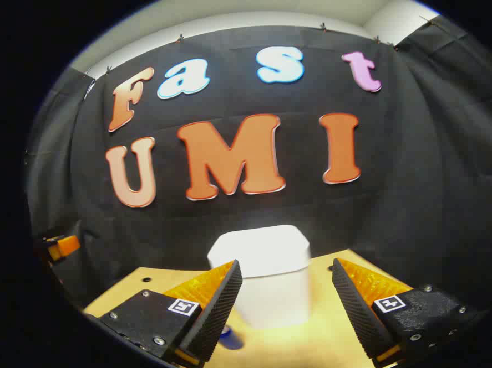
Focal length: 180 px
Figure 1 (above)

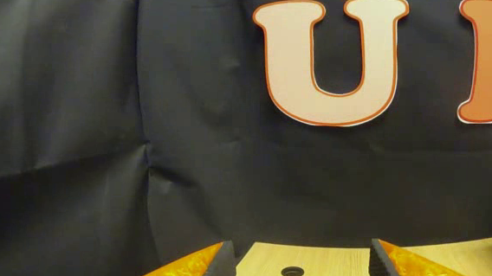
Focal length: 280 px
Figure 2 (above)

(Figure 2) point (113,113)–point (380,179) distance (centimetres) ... 60.1
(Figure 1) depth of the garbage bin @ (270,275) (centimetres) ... 26.8
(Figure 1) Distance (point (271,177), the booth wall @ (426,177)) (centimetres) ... 62.4
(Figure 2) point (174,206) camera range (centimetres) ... 62.4
